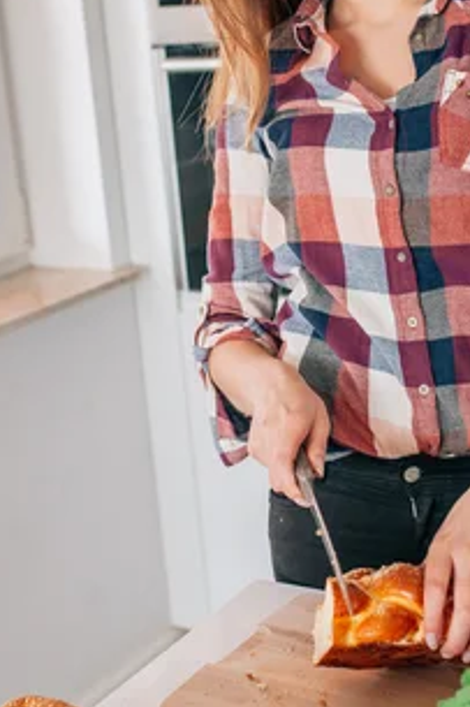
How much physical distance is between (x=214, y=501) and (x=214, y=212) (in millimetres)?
1226

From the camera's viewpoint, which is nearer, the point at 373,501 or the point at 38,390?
the point at 373,501

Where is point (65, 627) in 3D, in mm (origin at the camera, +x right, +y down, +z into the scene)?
(-313, 507, 2555)

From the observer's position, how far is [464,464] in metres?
1.45

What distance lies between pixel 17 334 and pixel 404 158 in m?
1.15

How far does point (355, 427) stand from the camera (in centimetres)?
149

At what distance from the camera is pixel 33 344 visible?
7.99 ft

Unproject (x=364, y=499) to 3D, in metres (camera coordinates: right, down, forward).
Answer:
(0.14, 0.16, 1.49)

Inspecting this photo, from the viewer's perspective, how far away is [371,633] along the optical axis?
1.14 meters

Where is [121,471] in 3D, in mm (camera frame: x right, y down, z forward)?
(-219, 229, 2664)

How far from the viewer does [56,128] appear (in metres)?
2.57

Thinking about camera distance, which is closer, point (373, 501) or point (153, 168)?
point (373, 501)

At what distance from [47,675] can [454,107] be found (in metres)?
1.53

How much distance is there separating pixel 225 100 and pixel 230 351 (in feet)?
0.91

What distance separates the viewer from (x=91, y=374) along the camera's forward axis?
8.41 ft

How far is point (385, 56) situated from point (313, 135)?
0.11m

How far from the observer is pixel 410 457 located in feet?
4.81

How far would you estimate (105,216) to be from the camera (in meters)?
2.57

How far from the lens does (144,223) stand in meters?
2.59

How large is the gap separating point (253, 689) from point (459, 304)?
0.46 meters

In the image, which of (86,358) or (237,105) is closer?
(237,105)
